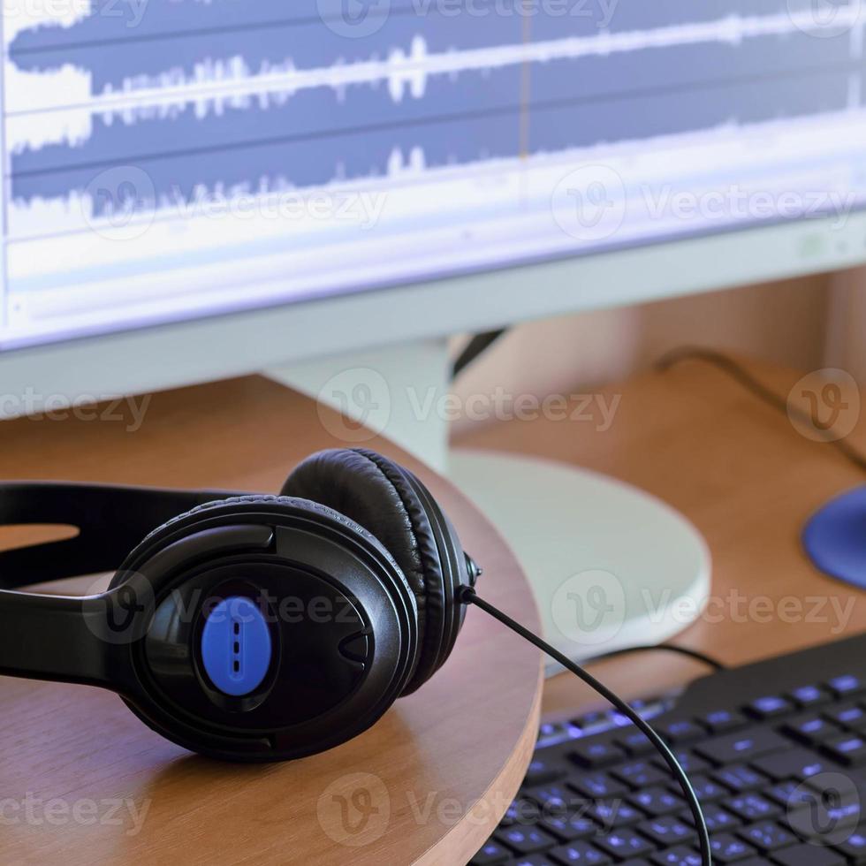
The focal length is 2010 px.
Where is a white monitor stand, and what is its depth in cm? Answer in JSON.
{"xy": [532, 506], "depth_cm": 105.4}
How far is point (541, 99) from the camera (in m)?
0.902
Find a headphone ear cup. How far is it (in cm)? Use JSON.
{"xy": [398, 534], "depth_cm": 66.6}
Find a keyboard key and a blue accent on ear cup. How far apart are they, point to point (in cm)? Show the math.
Keyboard key: at (742, 746), depth ~ 81.9 cm
Blue accent on ear cup: at (236, 647), depth ~ 63.6 cm
Difference in the image plane ~ 19.8 cm
Depth difference = 81.9 - 63.6 = 18.3 cm
Distance = sqrt(difference in the image plane**2 + depth difference**2) = sqrt(19.8**2 + 18.3**2) = 27.0 cm
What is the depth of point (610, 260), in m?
0.936
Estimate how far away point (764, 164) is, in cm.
98.2
